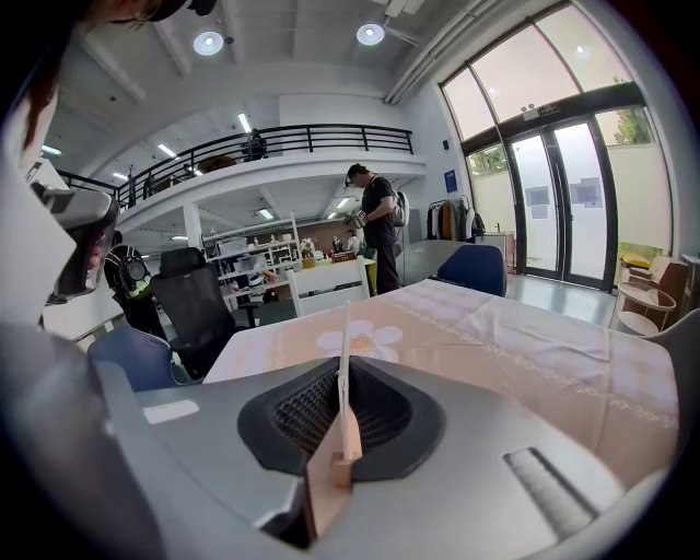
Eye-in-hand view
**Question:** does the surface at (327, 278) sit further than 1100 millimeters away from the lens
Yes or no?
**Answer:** no

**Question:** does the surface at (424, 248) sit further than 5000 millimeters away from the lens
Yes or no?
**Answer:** no

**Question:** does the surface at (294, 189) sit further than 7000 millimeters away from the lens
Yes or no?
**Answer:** no

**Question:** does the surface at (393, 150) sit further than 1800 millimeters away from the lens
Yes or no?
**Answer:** yes

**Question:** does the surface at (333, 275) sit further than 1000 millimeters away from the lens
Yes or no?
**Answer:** no

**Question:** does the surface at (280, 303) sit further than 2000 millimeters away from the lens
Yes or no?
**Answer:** yes

